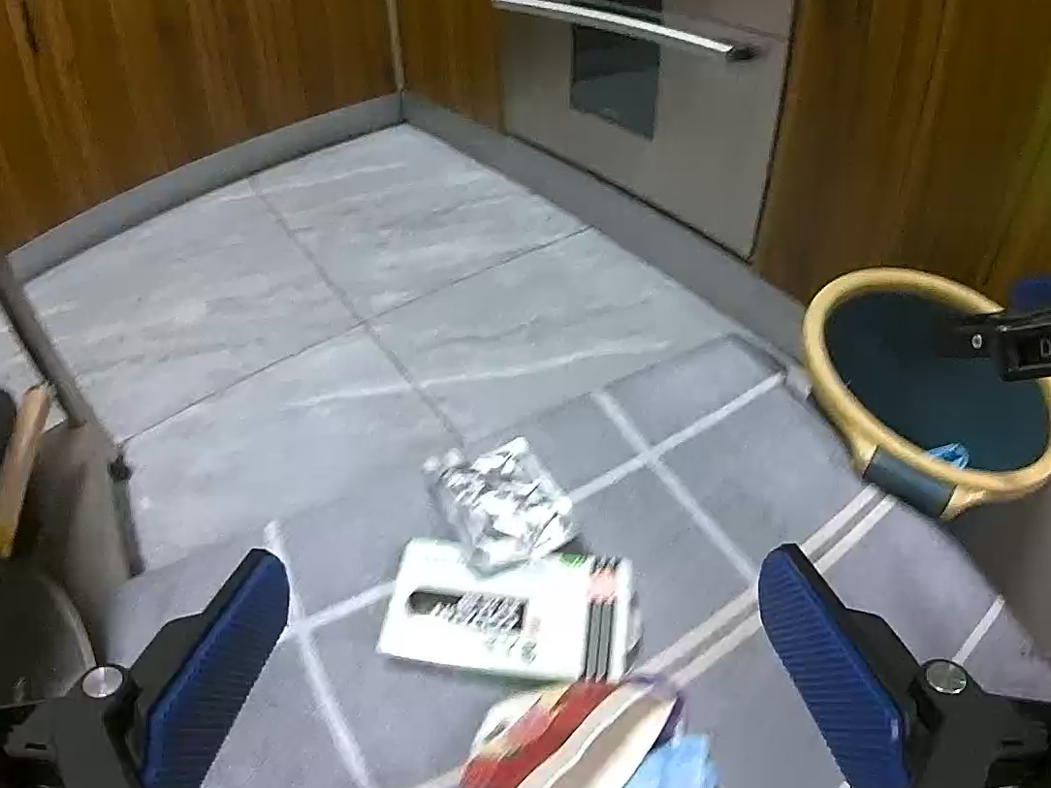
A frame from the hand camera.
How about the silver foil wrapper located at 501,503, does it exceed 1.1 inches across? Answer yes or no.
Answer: Yes.
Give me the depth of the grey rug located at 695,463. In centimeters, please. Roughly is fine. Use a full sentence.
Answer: Relative to the camera, the grey rug located at 695,463 sits at a depth of 39 centimeters.
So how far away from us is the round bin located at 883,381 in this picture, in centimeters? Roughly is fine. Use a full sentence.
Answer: The distance between the lens and the round bin located at 883,381 is 55 centimeters.
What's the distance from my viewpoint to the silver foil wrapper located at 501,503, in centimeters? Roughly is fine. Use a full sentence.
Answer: The silver foil wrapper located at 501,503 has a depth from the camera of 35 centimeters.
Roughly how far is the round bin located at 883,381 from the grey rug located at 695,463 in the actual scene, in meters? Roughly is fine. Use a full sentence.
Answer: Between the round bin located at 883,381 and the grey rug located at 695,463, the distance is 0.32 meters.
